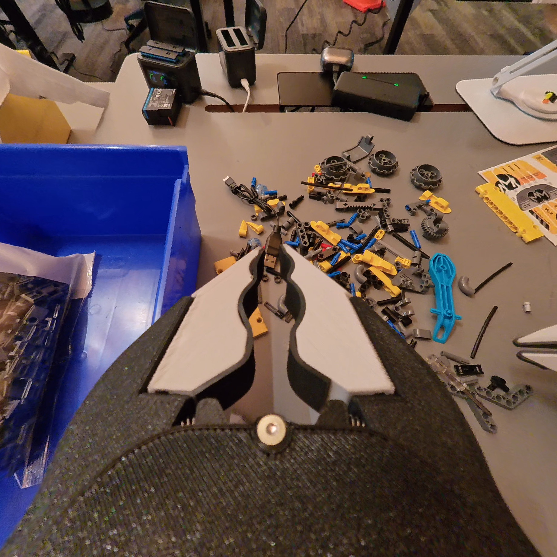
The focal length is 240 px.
Q: the depth at the sticker sheet at (531, 190)? [m] Leave out the unit.
A: 0.324
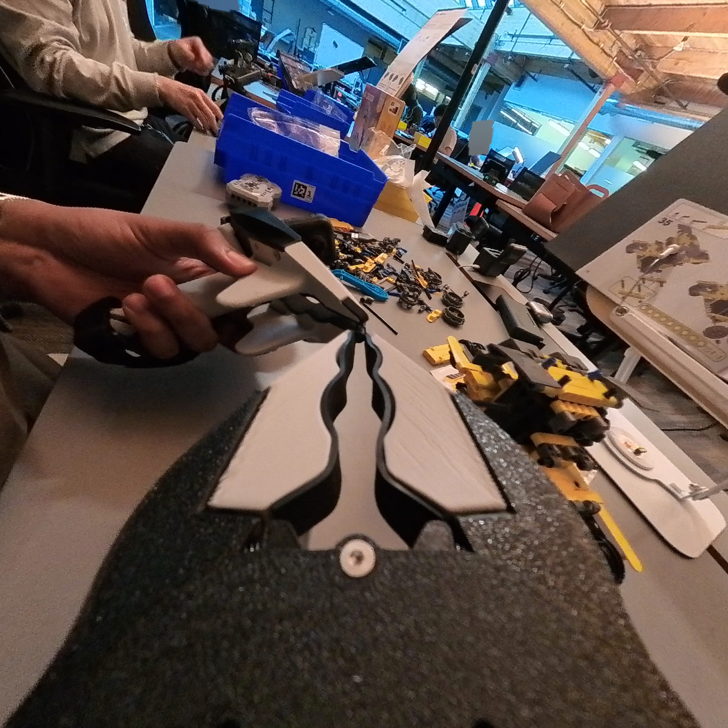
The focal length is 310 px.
Q: the depth at the spot at (104, 402)? [m] Leave out the unit.
A: 0.198
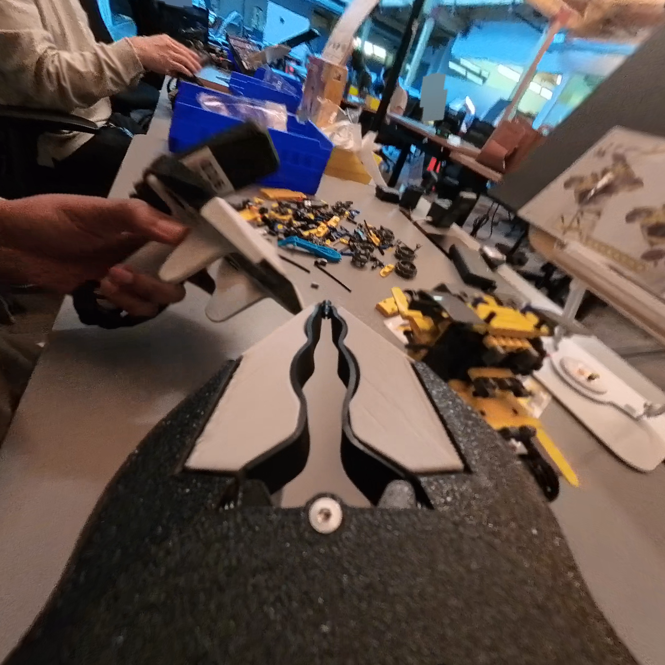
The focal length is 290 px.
Q: the depth at the white tray at (598, 398)? [m] Leave out the unit.
A: 0.363
